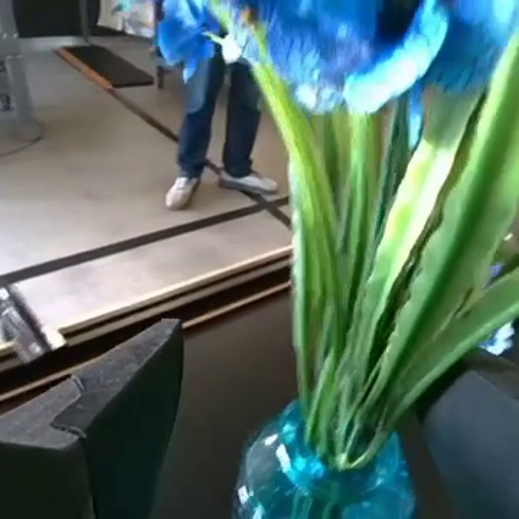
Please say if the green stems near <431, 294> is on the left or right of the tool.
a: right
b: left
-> a
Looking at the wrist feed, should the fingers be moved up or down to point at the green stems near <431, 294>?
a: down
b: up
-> b
